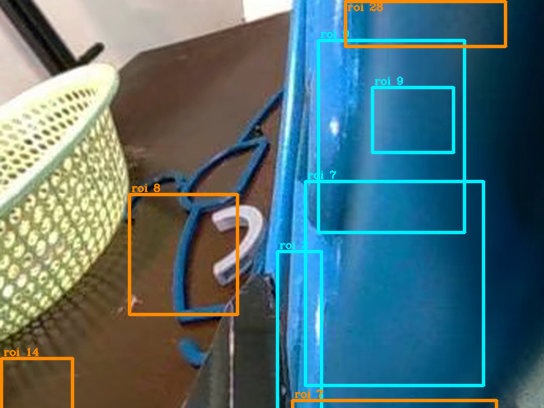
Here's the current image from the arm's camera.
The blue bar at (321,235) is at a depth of 66 mm.
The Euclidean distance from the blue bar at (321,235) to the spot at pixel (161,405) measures 239 mm.
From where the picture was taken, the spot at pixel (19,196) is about 356 mm away.
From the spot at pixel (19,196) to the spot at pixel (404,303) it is 333 mm.
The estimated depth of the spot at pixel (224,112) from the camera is 535 mm.
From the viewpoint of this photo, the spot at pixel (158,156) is 521 mm away.
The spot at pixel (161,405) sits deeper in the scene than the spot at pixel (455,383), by 218 mm.
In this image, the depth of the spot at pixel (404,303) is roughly 62 mm.
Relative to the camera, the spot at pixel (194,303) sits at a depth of 335 mm.
